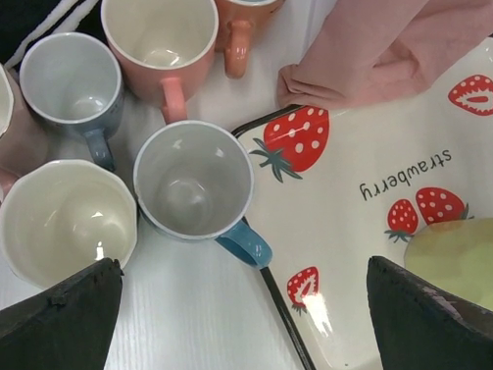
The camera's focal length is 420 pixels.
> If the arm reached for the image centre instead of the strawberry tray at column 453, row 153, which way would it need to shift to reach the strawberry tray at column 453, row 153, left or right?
right
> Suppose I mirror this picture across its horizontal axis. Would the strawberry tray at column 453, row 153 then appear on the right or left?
right
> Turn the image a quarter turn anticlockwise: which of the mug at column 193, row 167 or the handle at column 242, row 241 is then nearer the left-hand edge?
the mug
